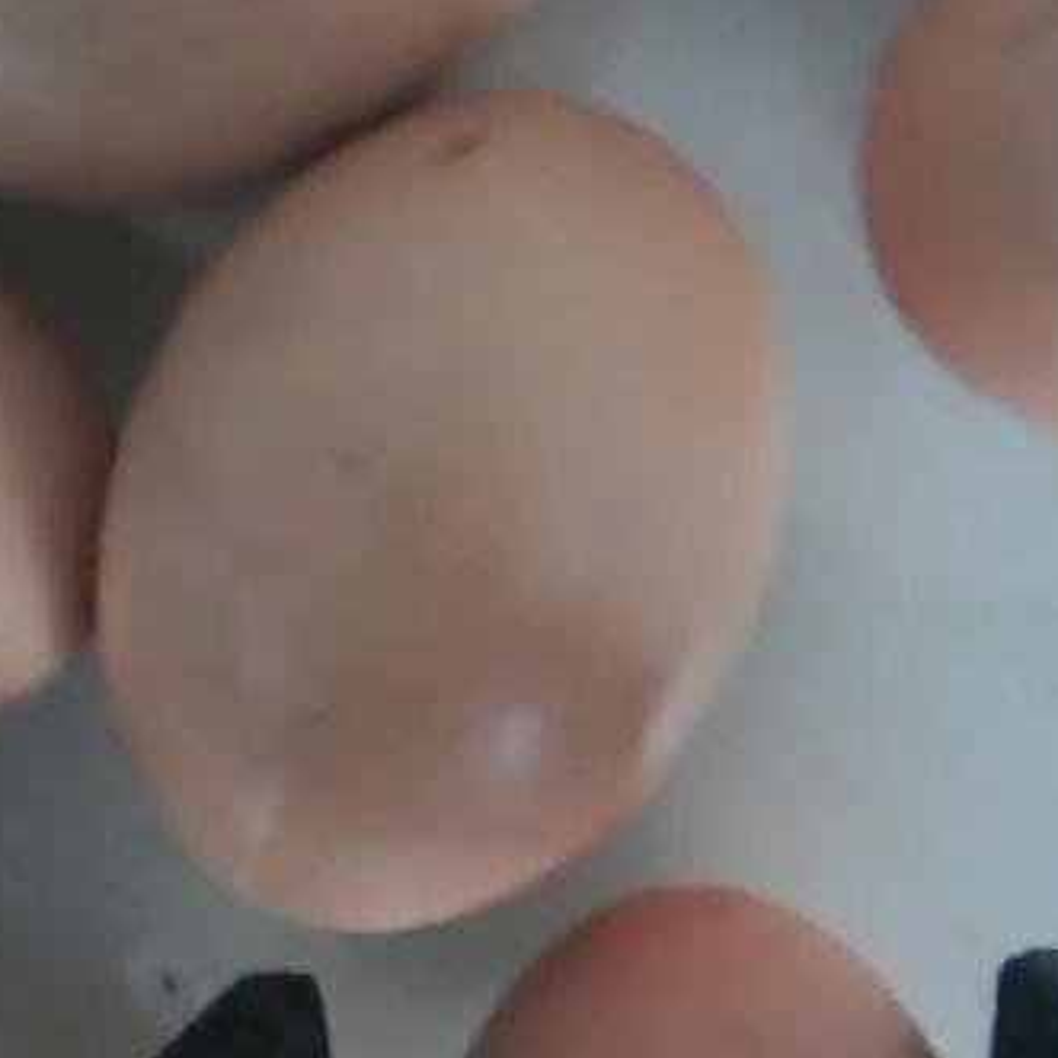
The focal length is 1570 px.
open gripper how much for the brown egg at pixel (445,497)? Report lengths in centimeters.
about 4.1 cm

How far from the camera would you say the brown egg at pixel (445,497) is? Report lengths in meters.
about 0.090 m

